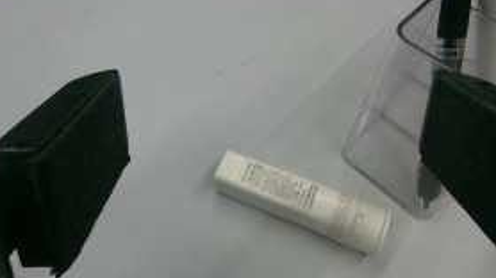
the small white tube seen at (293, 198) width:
2.2 cm.
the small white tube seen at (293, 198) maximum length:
8.7 cm.
